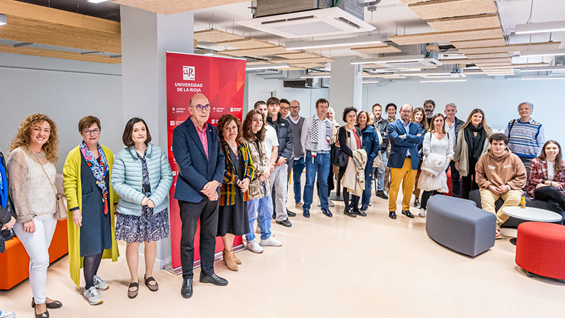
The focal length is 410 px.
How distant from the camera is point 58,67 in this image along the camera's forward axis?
28.4 ft

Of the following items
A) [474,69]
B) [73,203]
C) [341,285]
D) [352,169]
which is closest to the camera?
[73,203]

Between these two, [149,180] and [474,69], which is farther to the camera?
[474,69]

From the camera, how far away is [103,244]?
3.57 meters

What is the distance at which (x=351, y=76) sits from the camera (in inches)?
416

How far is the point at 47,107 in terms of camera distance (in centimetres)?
850

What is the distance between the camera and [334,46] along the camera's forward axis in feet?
22.9

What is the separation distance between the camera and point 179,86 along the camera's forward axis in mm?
4163

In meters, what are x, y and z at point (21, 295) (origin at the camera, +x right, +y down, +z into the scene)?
(-2.40, 1.26, 3.63)

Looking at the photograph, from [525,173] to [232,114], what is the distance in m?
4.19

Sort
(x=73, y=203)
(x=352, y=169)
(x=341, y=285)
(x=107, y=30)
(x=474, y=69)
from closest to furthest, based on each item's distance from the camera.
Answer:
1. (x=73, y=203)
2. (x=341, y=285)
3. (x=107, y=30)
4. (x=352, y=169)
5. (x=474, y=69)

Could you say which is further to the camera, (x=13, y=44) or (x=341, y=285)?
(x=13, y=44)

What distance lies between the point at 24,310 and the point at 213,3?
127 inches

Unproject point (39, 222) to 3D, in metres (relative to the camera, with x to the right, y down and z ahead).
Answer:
(-1.92, 0.50, 3.14)

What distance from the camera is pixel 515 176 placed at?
6014 mm

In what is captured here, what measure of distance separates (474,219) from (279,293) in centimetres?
260

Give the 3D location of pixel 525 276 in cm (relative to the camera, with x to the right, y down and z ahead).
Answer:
(254, 124, 449)

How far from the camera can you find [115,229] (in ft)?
11.9

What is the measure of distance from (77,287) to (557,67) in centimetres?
1118

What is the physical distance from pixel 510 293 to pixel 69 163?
4200mm

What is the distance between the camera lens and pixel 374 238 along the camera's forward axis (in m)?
5.65

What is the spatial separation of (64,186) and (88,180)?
0.20m
